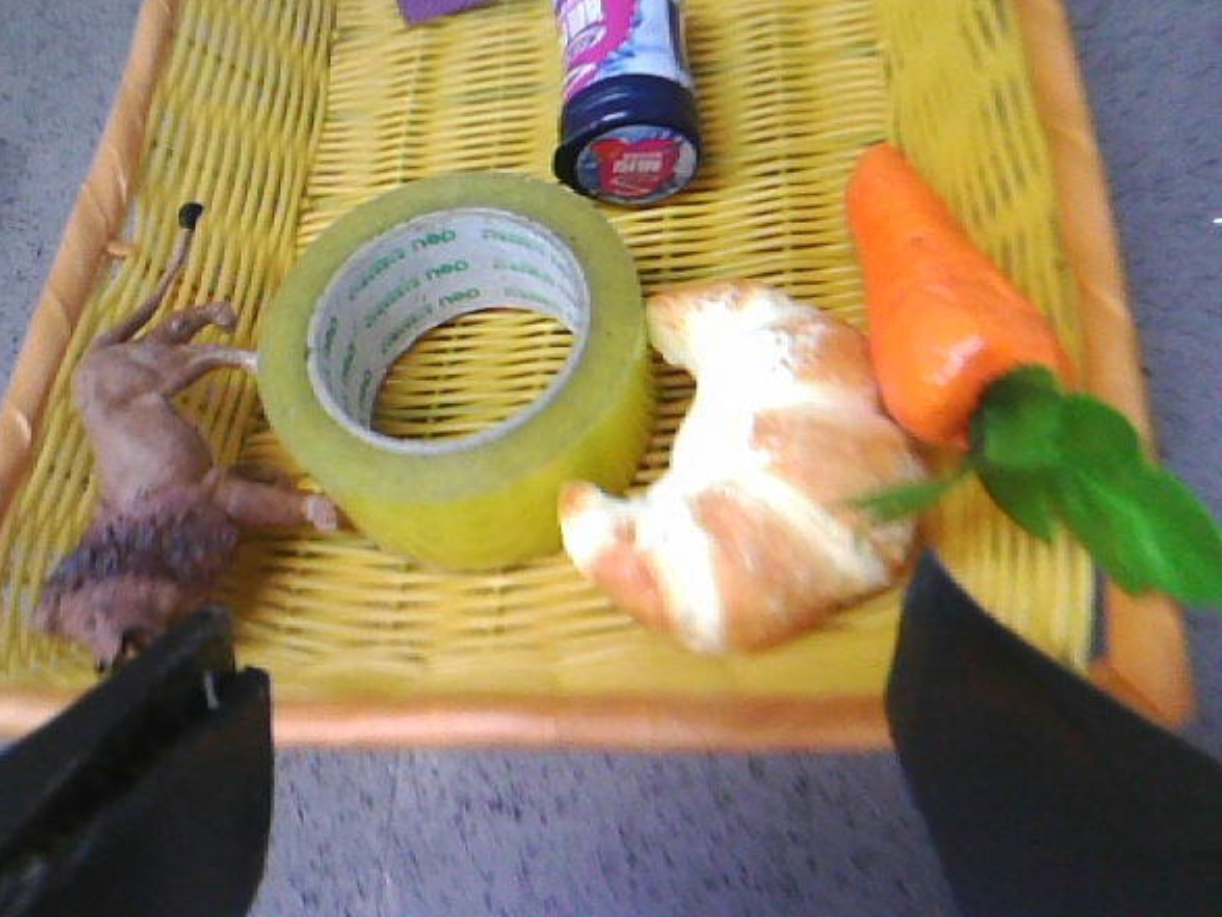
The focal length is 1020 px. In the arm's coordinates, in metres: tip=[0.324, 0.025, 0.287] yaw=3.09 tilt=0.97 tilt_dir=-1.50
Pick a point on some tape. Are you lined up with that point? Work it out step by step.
Tape: at (439, 250)
Going straight down, the gripper lands at: (711, 906)
Error right in the image ≈ -0.061 m
Error up in the image ≈ 0.180 m
Image right, in the arm's axes = (cos(yaw), sin(yaw)) = (cos(3.09), sin(3.09)) = (-0.999, 0.052)
Image up, in the arm's axes = (-sin(yaw), cos(yaw)) = (-0.052, -0.999)
Move = error right × image right + error up × image up = -0.061 × (-0.999, 0.052) + 0.180 × (-0.052, -0.999) = (0.052, -0.183) m
New position = tip + move = (0.324, 0.025) + (0.052, -0.183) = (0.376, -0.158) m
Length of the move = √(0.052² + (-0.183)²) = 0.190 m
Lined up (within 0.02 m)? 0.190 ≥ 0.02, so no
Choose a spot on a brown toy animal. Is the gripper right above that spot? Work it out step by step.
Brown toy animal: at (152, 552)
Going straight down, the gripper lands at: (711, 906)
Error right in the image ≈ -0.131 m
Error up in the image ≈ 0.080 m
Image right, in the arm's axes = (cos(yaw), sin(yaw)) = (cos(3.09), sin(3.09)) = (-0.999, 0.052)
Image up, in the arm's axes = (-sin(yaw), cos(yaw)) = (-0.052, -0.999)
Move = error right × image right + error up × image up = -0.131 × (-0.999, 0.052) + 0.080 × (-0.052, -0.999) = (0.127, -0.087) m
New position = tip + move = (0.324, 0.025) + (0.127, -0.087) = (0.451, -0.062) m
Length of the move = √(0.127² + (-0.087)²) = 0.154 m
Lined up (within 0.02 m)? 0.154 ≥ 0.02, so no
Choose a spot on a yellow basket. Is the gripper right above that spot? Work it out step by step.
Yellow basket: at (281, 96)
Going straight down, the gripper lands at: (711, 906)
Error right in the image ≈ -0.132 m
Error up in the image ≈ 0.282 m
Image right, in the arm's axes = (cos(yaw), sin(yaw)) = (cos(3.09), sin(3.09)) = (-0.999, 0.052)
Image up, in the arm's axes = (-sin(yaw), cos(yaw)) = (-0.052, -0.999)
Move = error right × image right + error up × image up = -0.132 × (-0.999, 0.052) + 0.282 × (-0.052, -0.999) = (0.117, -0.289) m
New position = tip + move = (0.324, 0.025) + (0.117, -0.289) = (0.441, -0.264) m
Length of the move = √(0.117² + (-0.289)²) = 0.312 m
Lined up (within 0.02 m)? 0.312 ≥ 0.02, so no
